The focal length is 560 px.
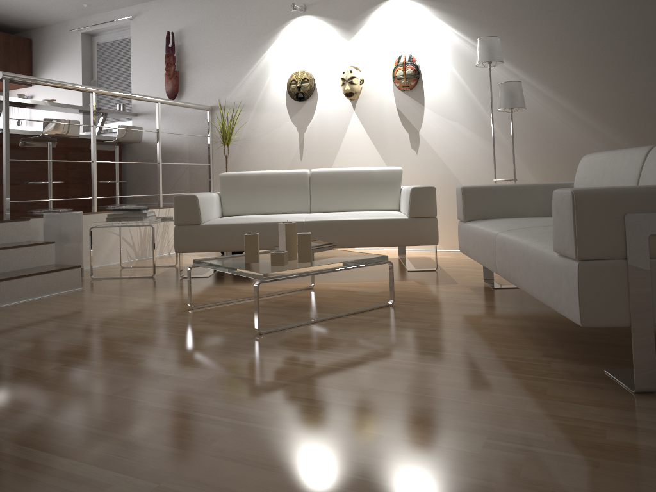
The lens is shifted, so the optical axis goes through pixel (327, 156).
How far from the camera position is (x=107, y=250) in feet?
15.5

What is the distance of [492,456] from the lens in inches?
49.1

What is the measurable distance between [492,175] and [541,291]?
114 inches

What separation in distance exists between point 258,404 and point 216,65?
4865mm

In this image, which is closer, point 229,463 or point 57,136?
point 229,463

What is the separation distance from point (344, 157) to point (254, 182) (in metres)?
1.18

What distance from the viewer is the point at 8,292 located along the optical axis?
125 inches

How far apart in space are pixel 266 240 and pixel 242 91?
8.26 ft

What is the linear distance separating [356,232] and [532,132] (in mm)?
1824

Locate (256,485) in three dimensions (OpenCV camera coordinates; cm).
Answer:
(-15, 68, 116)

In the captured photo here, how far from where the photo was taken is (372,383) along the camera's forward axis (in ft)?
5.66

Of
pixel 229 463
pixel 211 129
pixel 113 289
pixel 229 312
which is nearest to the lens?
pixel 229 463

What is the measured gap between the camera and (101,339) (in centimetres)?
235

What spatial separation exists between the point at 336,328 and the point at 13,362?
123 centimetres

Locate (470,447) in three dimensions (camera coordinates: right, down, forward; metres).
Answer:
(0.33, 0.67, 1.29)

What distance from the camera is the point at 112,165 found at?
21.0 feet

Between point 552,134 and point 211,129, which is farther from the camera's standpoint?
point 211,129

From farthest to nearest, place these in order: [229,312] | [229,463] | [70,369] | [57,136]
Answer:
[57,136] → [229,312] → [70,369] → [229,463]

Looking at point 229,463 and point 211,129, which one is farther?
point 211,129

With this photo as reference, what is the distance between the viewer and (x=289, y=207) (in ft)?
14.3

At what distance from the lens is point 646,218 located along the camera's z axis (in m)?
1.59

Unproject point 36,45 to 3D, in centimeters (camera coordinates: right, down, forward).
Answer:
(-386, -146, 742)

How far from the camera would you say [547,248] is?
1.88 meters
